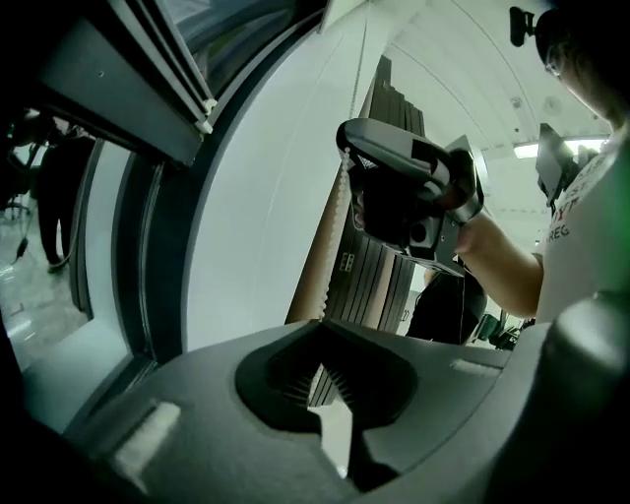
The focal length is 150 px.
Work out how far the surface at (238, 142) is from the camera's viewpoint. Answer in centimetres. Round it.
I'd estimate 25 centimetres.
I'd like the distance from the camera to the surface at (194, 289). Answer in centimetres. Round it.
28 centimetres or so.
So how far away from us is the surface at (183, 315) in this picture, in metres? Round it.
0.27 metres from the camera.
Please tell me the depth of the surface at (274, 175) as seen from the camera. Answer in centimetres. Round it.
I'd say 28 centimetres.
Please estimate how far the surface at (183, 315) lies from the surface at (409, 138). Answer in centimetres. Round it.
50 centimetres
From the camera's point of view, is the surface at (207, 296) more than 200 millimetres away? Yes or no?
Yes.
